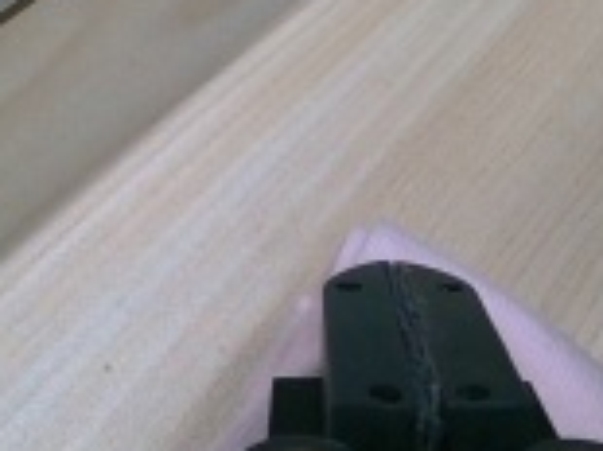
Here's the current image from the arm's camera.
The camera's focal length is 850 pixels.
larger camera distance the point at (153, 258) or the point at (278, 118) - The point at (278, 118)
farthest of the point at (114, 429) and the point at (91, 235) - The point at (91, 235)
dist the point at (1, 165) to the point at (278, 118) - 52 mm
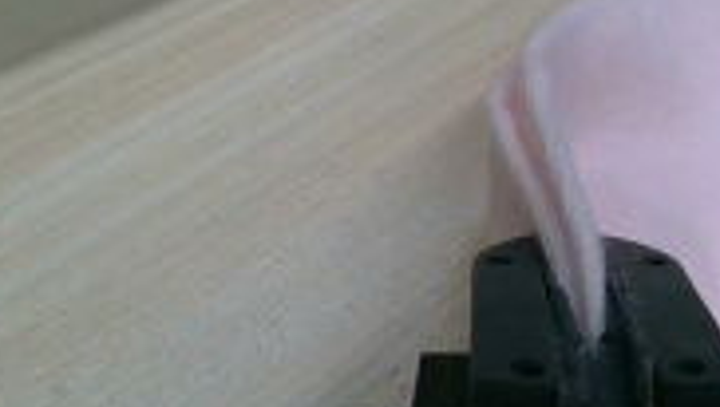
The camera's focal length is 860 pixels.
larger camera distance the point at (219, 5) or the point at (433, 322) - The point at (219, 5)
farthest of the point at (92, 156) and the point at (670, 397) - The point at (92, 156)
dist the point at (92, 156) to the point at (670, 397) - 97 mm
